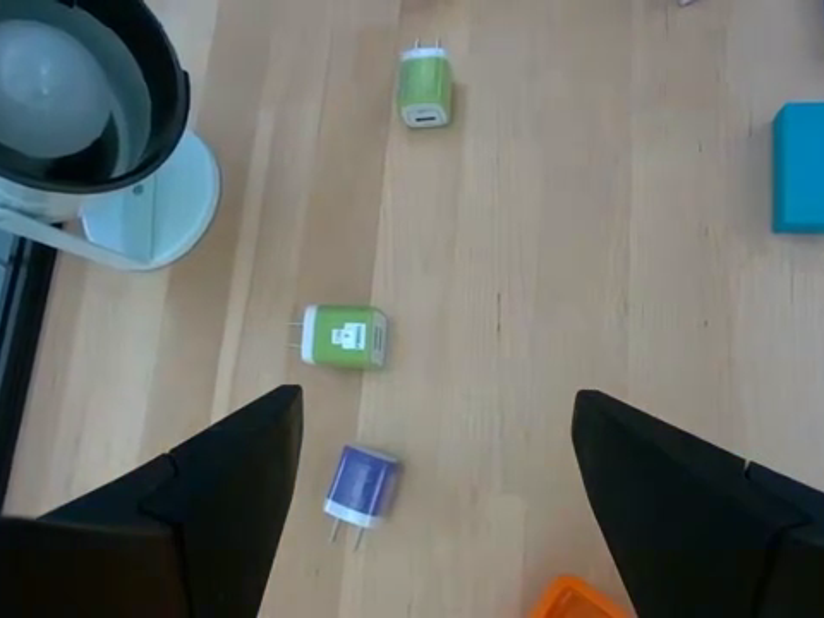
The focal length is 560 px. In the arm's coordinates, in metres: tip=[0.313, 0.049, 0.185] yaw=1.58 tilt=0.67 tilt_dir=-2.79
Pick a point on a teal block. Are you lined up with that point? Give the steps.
Teal block: pixel (821, 165)
Spot straight below the gripper: (502, 446)
Offset right in the picture ~ 0.158 m
Offset up in the picture ~ 0.126 m
Picture right, in the arm's axes = (cos(yaw), sin(yaw)) = (cos(1.58), sin(1.58)) = (-0.009, 1.000)
Picture up, in the arm's axes = (-sin(yaw), cos(yaw)) = (-1.000, -0.009)
Move = offset right * picture right + offset up * picture up = 0.158 * (-0.009, 1.000) + 0.126 * (-1.000, -0.009) = (-0.127, 0.157) m
New position = tip + move = (0.313, 0.049) + (-0.127, 0.157) = (0.186, 0.206) m
Length of the move = sqrt((-0.127)**2 + 0.157**2) = 0.202 m
Lined up (within 0.02 m)? 0.202 >= 0.02, so no
